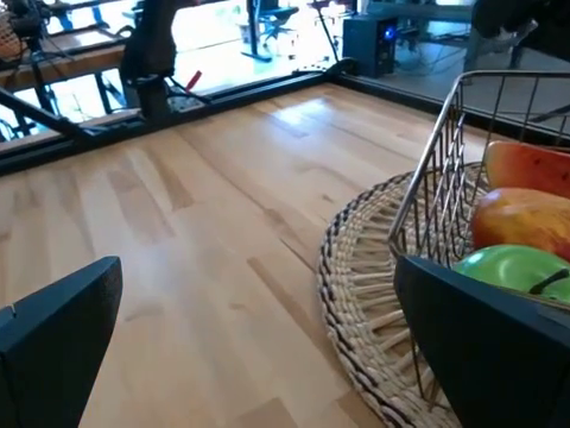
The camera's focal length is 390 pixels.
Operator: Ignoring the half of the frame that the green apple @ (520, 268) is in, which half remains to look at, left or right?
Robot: Left.
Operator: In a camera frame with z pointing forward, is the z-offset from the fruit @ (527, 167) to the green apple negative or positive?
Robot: Negative.
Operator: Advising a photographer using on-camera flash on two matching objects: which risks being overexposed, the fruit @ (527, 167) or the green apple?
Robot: The green apple.
